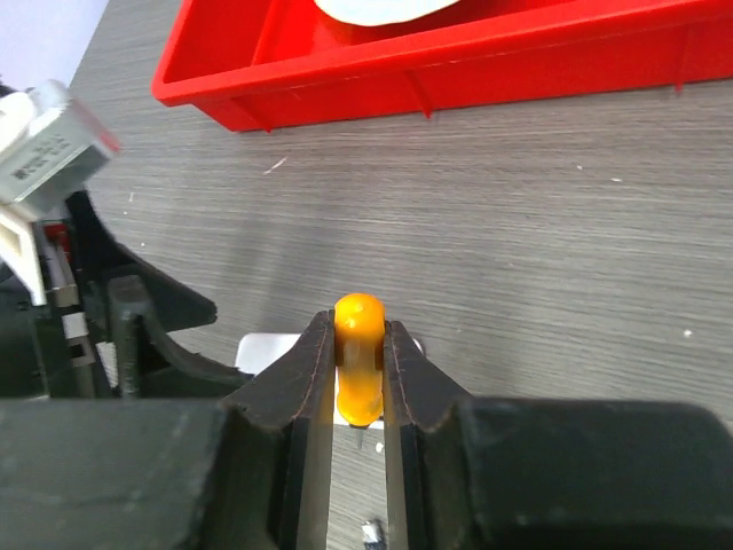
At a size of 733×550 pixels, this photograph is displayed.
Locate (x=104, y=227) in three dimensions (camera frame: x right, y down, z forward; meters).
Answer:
(-0.140, -0.025, 0.236)

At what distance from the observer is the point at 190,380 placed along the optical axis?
0.191 m

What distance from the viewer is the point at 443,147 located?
30.8cm

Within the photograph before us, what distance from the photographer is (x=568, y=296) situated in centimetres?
24.4

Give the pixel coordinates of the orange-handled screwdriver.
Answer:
[359, 367]

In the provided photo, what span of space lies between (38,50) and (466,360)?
2.368 ft

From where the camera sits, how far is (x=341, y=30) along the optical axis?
15.15 inches

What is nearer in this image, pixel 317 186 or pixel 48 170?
pixel 48 170

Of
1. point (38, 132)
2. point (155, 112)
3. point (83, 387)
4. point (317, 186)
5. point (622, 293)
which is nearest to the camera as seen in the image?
point (38, 132)

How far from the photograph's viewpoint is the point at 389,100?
1.013 ft

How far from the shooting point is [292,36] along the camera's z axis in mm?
413

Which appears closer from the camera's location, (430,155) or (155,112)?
(430,155)

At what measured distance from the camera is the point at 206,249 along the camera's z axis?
0.382 metres

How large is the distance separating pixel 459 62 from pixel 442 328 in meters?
0.154

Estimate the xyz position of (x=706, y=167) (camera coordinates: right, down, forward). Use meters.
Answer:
(0.177, -0.056, 0.232)

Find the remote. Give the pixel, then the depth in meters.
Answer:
(269, 344), 0.313 meters

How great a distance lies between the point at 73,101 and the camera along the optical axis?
15.0 centimetres

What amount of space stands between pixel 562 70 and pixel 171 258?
33.8 centimetres

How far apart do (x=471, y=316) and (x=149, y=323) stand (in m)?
0.174
